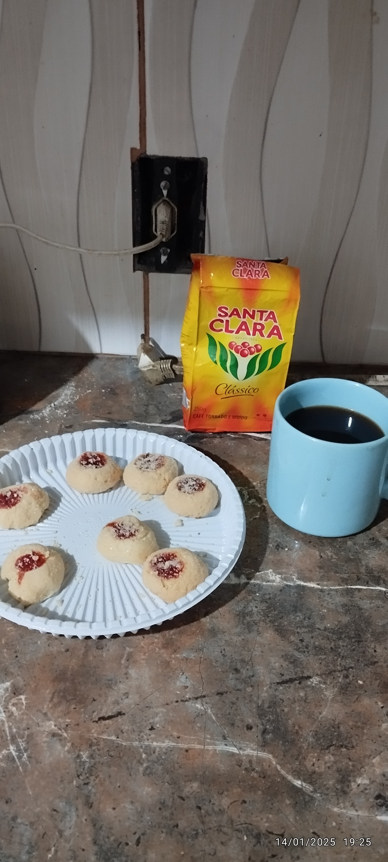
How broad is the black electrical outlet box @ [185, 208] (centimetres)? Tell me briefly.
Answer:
6.7 centimeters
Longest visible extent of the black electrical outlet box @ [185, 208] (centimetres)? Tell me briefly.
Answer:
around 10.6 centimeters
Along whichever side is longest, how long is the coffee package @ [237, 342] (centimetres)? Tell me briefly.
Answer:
Around 14.7 centimeters long.
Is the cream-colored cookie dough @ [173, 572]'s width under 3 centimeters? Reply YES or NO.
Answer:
NO
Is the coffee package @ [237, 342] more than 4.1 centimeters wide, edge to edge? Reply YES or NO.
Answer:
YES
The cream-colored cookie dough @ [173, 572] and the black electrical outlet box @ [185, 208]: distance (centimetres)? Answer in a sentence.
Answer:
I get 35.0 centimeters.
